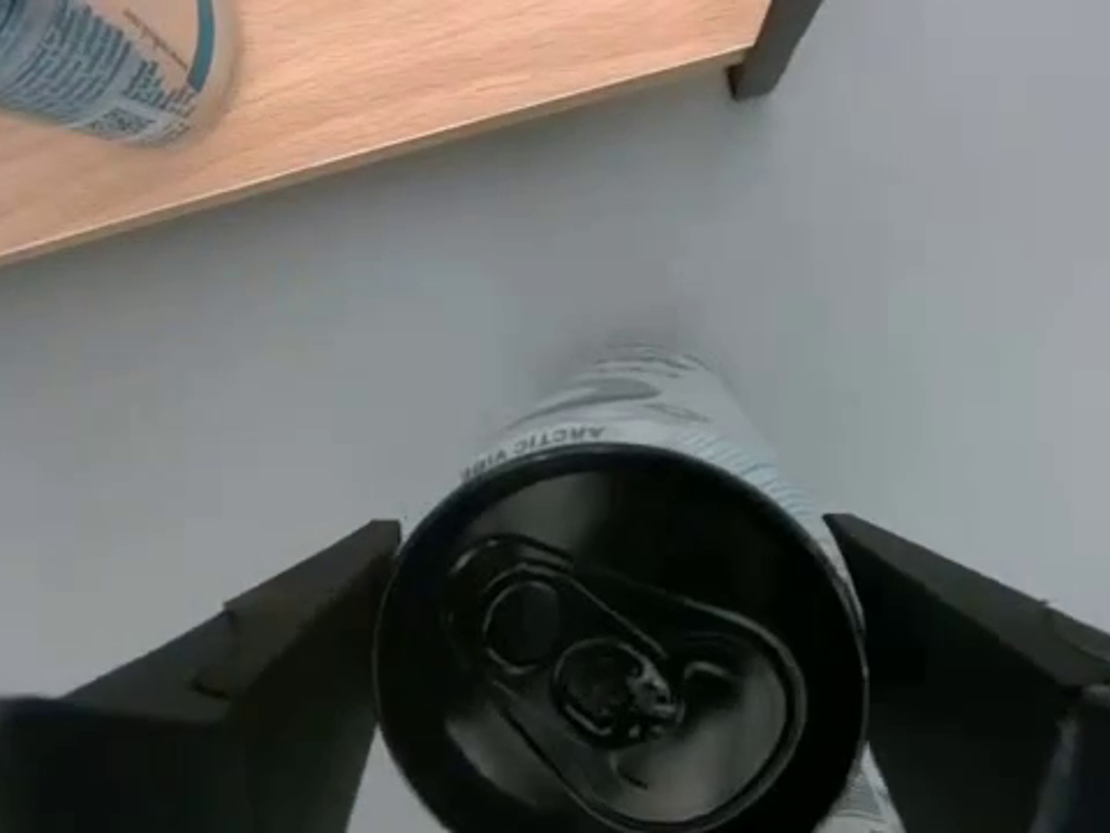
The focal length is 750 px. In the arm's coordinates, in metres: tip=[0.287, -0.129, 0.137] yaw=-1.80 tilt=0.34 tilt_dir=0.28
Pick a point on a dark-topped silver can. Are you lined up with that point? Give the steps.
Dark-topped silver can: at (623, 637)
Going straight down, the gripper lands at: (591, 548)
Offset right in the picture ~ 0.005 m
Offset up in the picture ~ -0.003 m
Picture right, in the arm's axes = (cos(yaw), sin(yaw)) = (cos(-1.80), sin(-1.80)) = (-0.227, -0.974)
Picture up, in the arm's axes = (-sin(yaw), cos(yaw)) = (0.974, -0.227)
Move = offset right * picture right + offset up * picture up = 0.005 * (-0.227, -0.974) + (-0.003) * (0.974, -0.227) = (-0.004, -0.004) m
Goal = tip + move = (0.287, -0.129) + (-0.004, -0.004) = (0.283, -0.133) m
Distance to move = sqrt((-0.004)**2 + (-0.004)**2) = 0.006 m
Lined up (within 0.02 m)? 0.006 < 0.02, so yes
